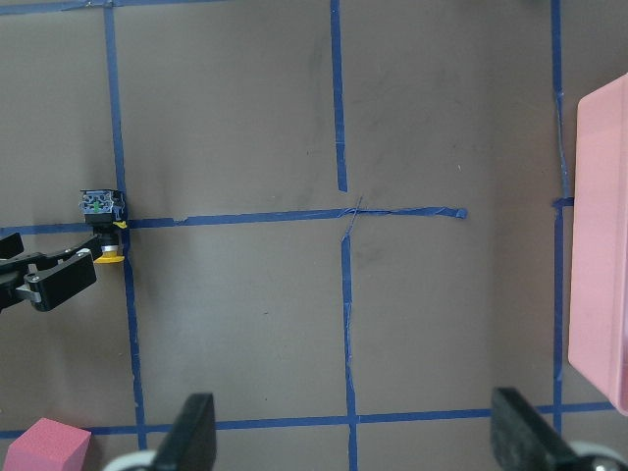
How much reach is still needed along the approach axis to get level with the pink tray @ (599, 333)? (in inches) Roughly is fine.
Close to 11 in.

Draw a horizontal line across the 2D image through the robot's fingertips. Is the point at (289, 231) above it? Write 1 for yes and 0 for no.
1.

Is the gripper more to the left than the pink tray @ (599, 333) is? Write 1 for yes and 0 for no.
1

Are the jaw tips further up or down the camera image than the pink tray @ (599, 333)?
In the camera image, the jaw tips appear further down.

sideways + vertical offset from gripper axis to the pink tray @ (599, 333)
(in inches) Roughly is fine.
It's 10 in to the right and 3 in down in the gripper's frame.

